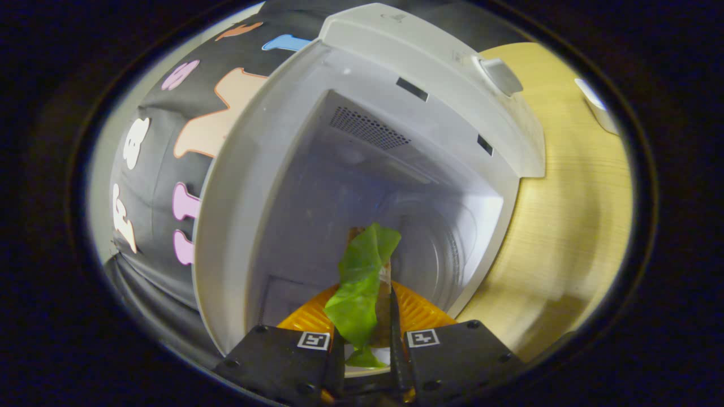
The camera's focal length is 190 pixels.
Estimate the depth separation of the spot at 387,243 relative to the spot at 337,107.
0.028 m
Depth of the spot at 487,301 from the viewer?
0.141 m
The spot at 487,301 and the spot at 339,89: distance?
0.252 m
